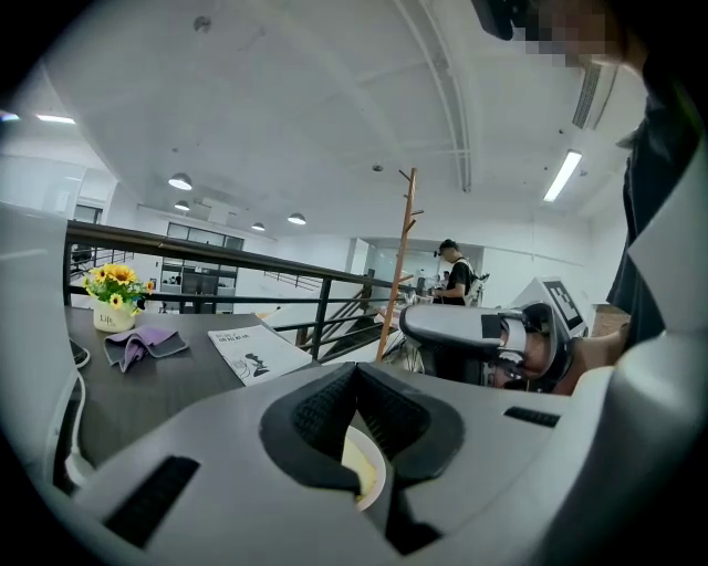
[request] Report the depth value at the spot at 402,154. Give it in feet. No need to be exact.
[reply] 9
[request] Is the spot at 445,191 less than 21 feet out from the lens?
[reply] yes
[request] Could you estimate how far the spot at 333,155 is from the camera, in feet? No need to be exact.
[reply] 9
